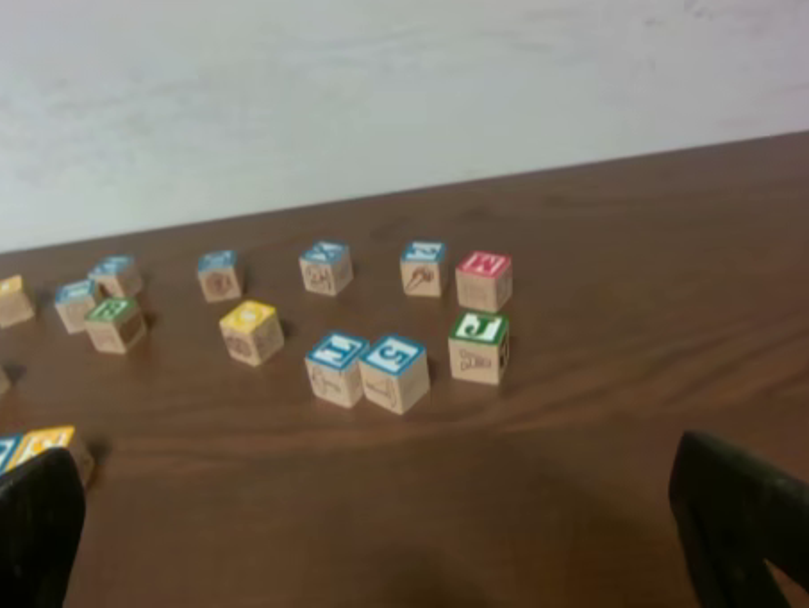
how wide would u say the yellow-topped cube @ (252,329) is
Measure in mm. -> 39mm.
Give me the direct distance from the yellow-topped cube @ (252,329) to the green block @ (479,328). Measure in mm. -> 147mm.
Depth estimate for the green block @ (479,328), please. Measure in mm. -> 346mm.
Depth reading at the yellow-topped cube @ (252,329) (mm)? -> 384mm.
